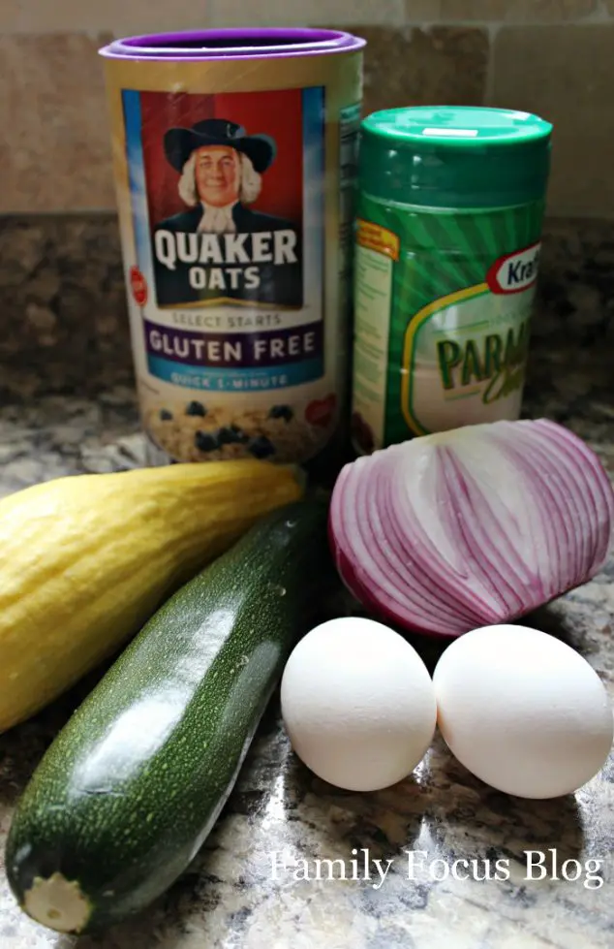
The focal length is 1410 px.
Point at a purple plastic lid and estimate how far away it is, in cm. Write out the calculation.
Location: (233, 44)
Endpoints: (100, 51), (365, 42)
Span in pixels = sqrt((365 - 100)^2 + (51 - 42)^2) = 265 px
True span: about 10.1 cm
Distance from the camera = focal length * true span / span in pixels = 1410 * 10.1 / 265 = 53.7 cm
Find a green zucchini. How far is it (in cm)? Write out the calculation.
Location: (166, 732)
Endpoints: (38, 921), (322, 502)
Span in pixels = sqrt((322 - 38)^2 + (921 - 502)^2) = 506 px
True span: about 15.1 cm
Distance from the camera = focal length * true span / span in pixels = 1410 * 15.1 / 506 = 42.1 cm
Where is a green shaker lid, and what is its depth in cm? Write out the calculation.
Location: (454, 156)
Endpoints: (361, 154), (549, 158)
Span in pixels = sqrt((549 - 361)^2 + (158 - 154)^2) = 188 px
True span: about 6.7 cm
Distance from the camera = focal length * true span / span in pixels = 1410 * 6.7 / 188 = 50.2 cm
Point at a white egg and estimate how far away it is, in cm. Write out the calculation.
Location: (358, 704)
Endpoints: (331, 620), (382, 787)
Span in pixels = sqrt((382 - 331)^2 + (787 - 620)^2) = 175 px
True span: about 5.4 cm
Distance from the camera = focal length * true span / span in pixels = 1410 * 5.4 / 175 = 43.5 cm
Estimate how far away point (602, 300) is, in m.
0.663
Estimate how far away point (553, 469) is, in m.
0.519
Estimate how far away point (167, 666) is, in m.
0.444
